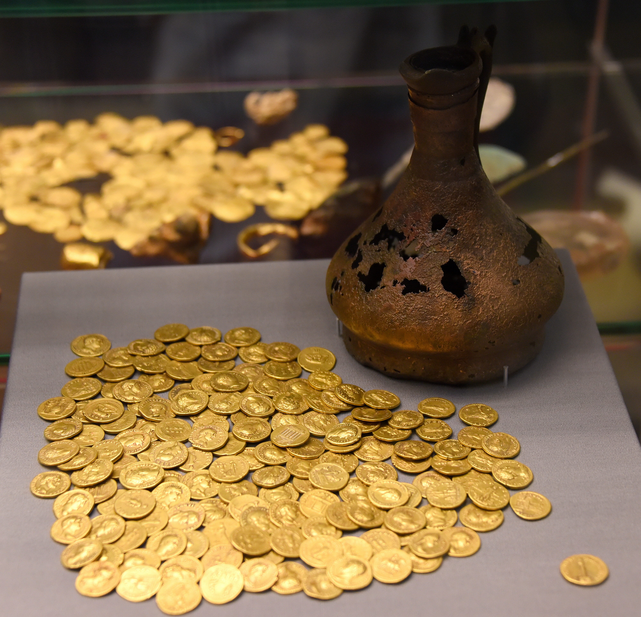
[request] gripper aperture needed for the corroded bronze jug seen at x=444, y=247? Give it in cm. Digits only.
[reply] 9.8
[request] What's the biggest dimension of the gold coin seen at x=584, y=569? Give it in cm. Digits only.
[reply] 2.1
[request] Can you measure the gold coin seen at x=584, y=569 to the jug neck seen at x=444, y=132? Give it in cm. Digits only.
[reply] 20.5
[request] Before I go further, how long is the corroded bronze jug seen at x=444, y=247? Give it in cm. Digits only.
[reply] 16.6
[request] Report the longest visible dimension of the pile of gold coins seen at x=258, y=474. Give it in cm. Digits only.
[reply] 23.5
